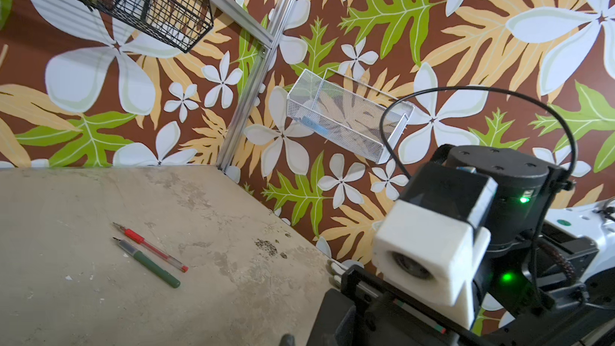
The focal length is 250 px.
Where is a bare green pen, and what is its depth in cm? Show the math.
Pixel: (125, 244)
Opposite edges: (114, 237), (179, 286)
Size in the image = sqrt((179 - 114)^2 + (286 - 237)^2) = 81 px
Actual size ≈ 12.4 cm
Depth = focal length * actual size / size in the image = 250 * 12.4 / 81 = 38.3 cm
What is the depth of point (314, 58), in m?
0.706
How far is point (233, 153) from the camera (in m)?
0.860
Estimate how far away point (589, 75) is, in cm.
48.9
